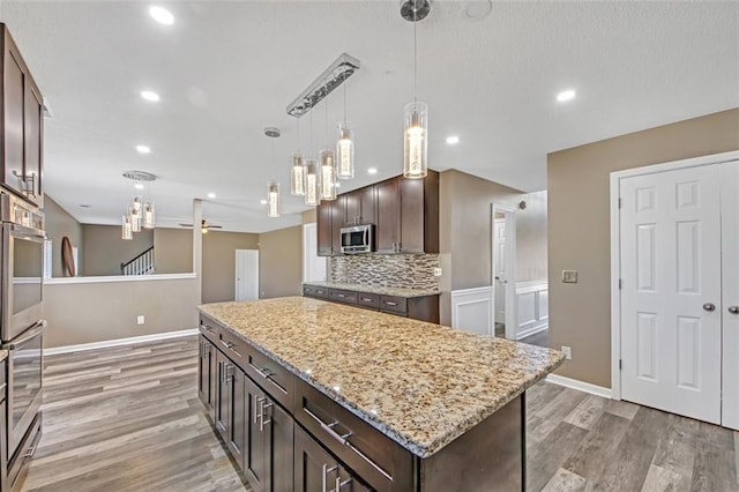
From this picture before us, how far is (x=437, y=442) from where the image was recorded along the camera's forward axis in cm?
77

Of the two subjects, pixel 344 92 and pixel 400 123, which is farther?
pixel 400 123

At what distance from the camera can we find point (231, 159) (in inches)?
150

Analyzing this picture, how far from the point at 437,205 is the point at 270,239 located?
741 centimetres

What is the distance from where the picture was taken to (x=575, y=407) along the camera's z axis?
284 cm

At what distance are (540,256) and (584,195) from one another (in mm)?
3012

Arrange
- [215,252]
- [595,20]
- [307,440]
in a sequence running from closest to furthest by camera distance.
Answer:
[307,440] < [595,20] < [215,252]

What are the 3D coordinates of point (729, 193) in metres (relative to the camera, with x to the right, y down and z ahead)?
(2.78, -0.41, 2.51)

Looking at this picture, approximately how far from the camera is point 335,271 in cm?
623

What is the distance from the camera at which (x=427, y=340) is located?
1.67 metres

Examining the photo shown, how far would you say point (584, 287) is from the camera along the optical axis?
325 centimetres

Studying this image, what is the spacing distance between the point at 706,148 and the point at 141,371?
595 cm

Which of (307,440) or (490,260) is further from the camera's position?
(490,260)

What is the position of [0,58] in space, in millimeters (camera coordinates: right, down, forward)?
(-1619, -824, 1425)

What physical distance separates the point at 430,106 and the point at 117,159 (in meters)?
3.66

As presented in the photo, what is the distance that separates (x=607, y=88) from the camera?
221 cm

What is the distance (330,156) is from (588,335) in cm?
303

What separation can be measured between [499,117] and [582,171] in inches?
50.9

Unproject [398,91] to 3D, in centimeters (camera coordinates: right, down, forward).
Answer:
(20, -107, 225)

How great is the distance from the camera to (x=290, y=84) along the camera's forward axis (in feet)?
7.06

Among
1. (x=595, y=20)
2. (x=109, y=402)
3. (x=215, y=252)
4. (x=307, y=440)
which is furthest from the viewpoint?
(x=215, y=252)

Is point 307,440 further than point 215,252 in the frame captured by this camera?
No

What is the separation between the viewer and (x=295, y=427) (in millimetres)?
1338
